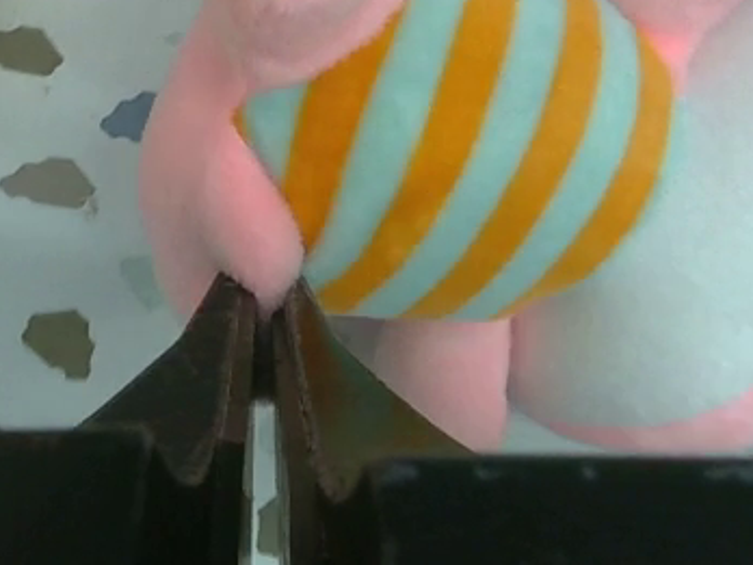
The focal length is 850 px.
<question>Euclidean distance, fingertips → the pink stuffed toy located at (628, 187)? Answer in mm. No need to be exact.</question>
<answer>62 millimeters.</answer>
